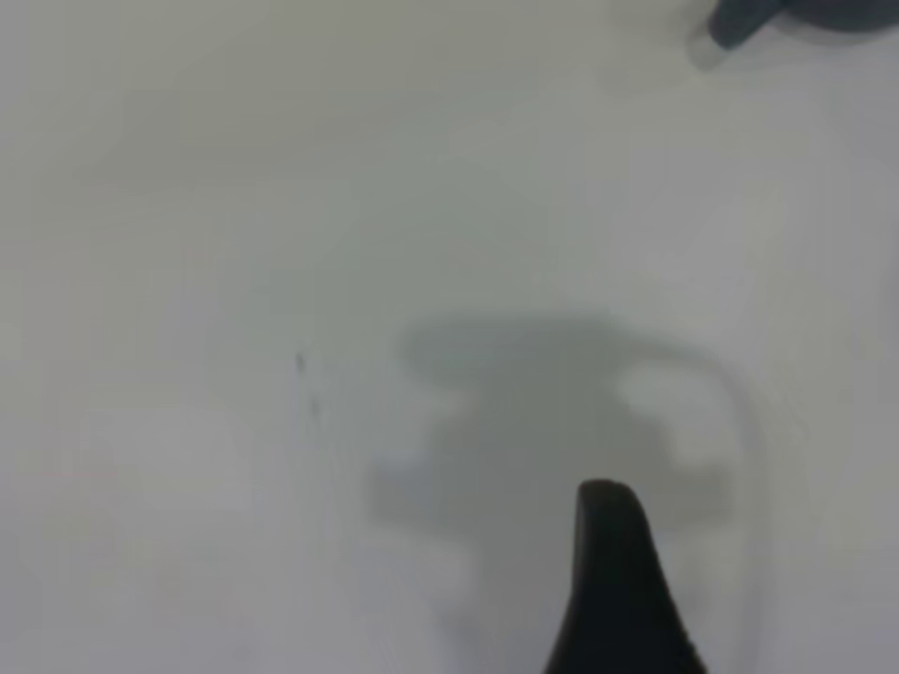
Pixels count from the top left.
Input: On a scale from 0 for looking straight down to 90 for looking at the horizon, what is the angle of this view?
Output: ~9 degrees
